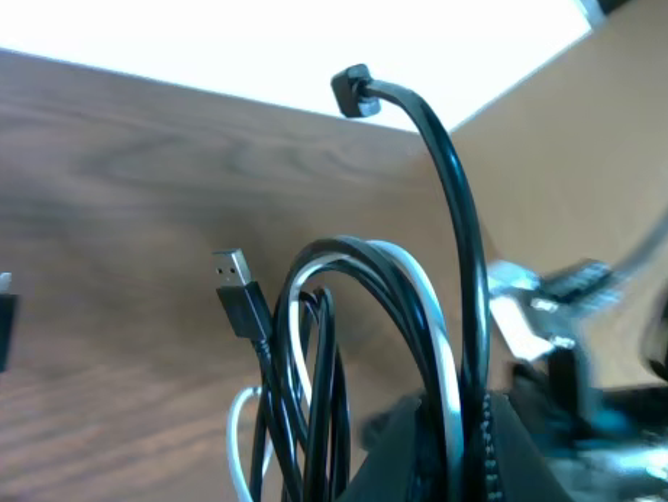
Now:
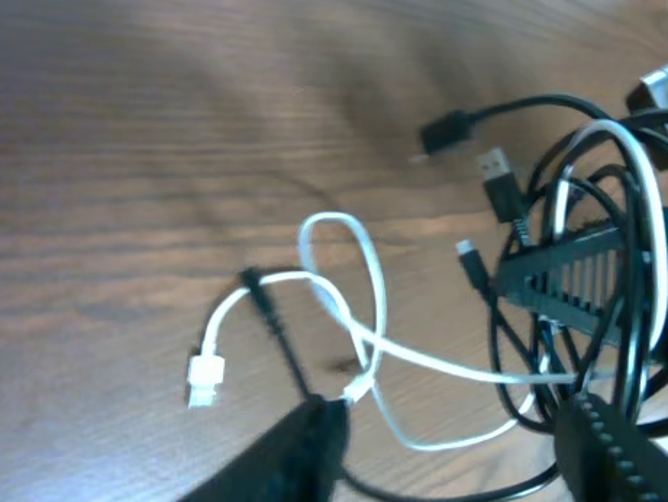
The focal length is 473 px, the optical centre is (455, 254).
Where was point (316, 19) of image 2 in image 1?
[138, 240]
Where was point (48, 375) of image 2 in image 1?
out of view
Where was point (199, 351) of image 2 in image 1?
out of view
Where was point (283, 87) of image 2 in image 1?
[108, 311]
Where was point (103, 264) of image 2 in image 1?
out of view
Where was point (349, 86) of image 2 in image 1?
[176, 293]
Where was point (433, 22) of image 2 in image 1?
[251, 218]
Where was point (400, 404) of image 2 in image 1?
out of view
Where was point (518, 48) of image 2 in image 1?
[330, 223]
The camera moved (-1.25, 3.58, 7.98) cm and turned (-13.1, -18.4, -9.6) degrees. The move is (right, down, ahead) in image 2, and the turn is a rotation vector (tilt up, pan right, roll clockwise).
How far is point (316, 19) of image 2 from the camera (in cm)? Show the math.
Same point in image 1: (138, 240)
Lens distortion: small
Without the rotation = (138, 240) rotated by (13.1, 18.4, 9.6) degrees = (330, 102)
Parallax in y = 102 - 19 = 83 px
Pixels from centre = 102 - 254 = -152 px
Depth = (focal length * move down - pixels from centre * move ahead) / parallax = (473 * 3.58 - (-152) * 7.98) / 83 = (1693.34 - (-1212.96)) / 83 = 2906.3 / 83 = 35.0 cm
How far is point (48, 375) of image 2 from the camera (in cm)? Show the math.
Same point in image 1: out of view, so can't triangulate
Depth by eye: about 21.6 cm
